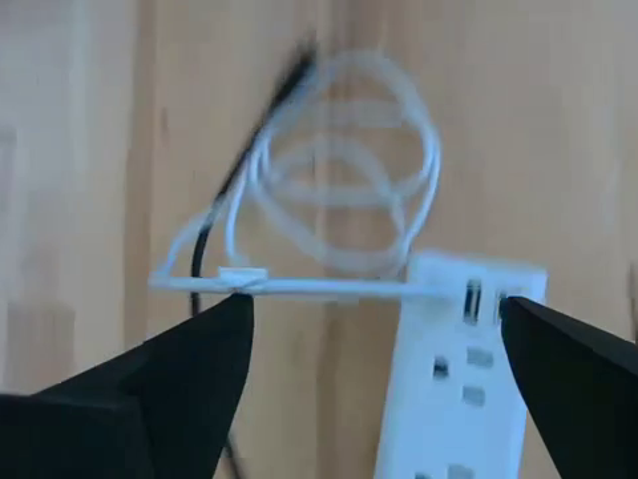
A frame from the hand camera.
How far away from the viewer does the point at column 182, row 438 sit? 71 mm
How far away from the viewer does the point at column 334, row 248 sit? 206 mm
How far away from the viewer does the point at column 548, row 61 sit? 190 mm
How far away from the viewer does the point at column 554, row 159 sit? 185 mm
